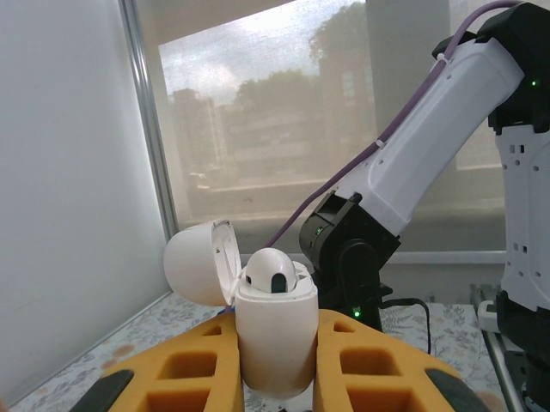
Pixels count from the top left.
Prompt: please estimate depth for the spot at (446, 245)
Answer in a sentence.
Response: The spot at (446, 245) has a depth from the camera of 74.7 cm.

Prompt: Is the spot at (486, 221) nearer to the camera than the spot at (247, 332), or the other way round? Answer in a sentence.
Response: In the depth comparison of the spot at (247, 332) and the spot at (486, 221), the closer one is the spot at (247, 332).

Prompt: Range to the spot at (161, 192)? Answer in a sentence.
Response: From the lens, the spot at (161, 192) is about 92.0 cm away.

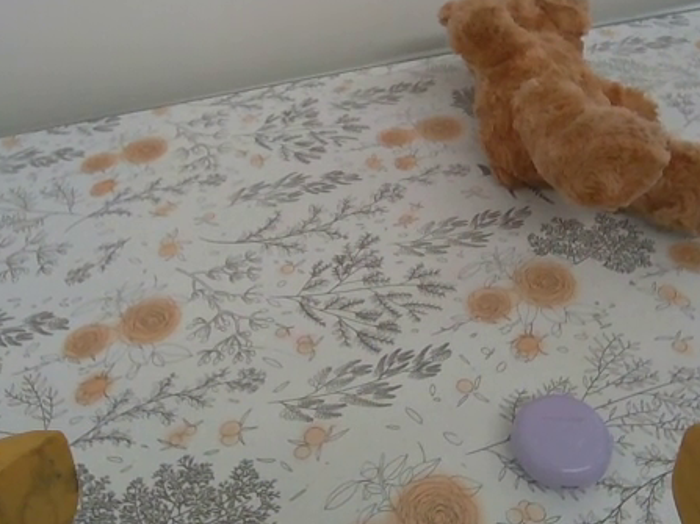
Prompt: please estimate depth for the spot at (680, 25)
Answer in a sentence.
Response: The spot at (680, 25) has a depth from the camera of 64.8 cm.

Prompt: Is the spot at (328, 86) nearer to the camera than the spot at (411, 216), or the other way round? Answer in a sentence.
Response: In the depth comparison of the spot at (411, 216) and the spot at (328, 86), the closer one is the spot at (411, 216).

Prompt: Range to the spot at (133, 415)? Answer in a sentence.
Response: From the lens, the spot at (133, 415) is about 36.2 cm away.

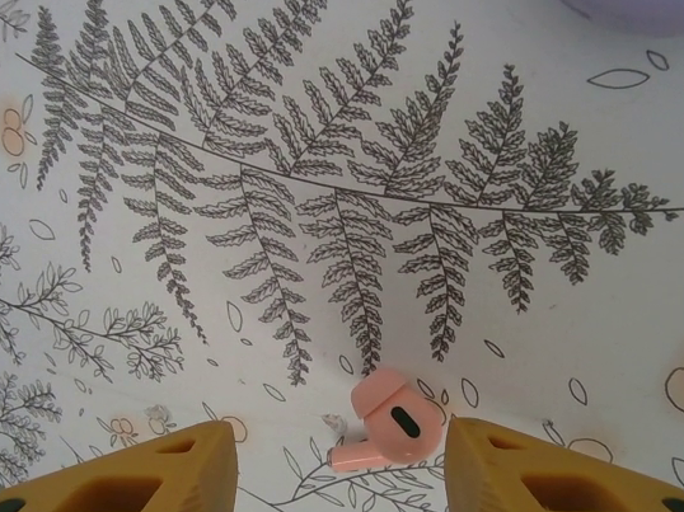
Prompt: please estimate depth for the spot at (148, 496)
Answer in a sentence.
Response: The spot at (148, 496) has a depth from the camera of 7.1 cm.

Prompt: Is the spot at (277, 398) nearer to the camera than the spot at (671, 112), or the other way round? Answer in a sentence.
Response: In the depth comparison of the spot at (671, 112) and the spot at (277, 398), the closer one is the spot at (671, 112).

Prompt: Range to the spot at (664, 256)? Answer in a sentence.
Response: From the lens, the spot at (664, 256) is about 9.2 cm away.

